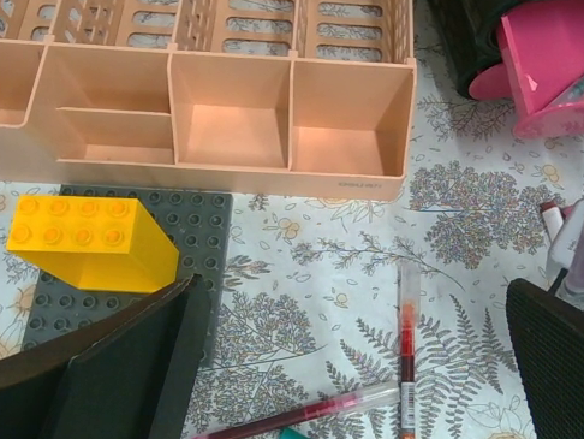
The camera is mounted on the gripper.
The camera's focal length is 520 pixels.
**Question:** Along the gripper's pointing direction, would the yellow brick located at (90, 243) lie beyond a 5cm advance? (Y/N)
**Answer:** Y.

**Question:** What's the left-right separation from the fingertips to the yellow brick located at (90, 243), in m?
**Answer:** left 0.141

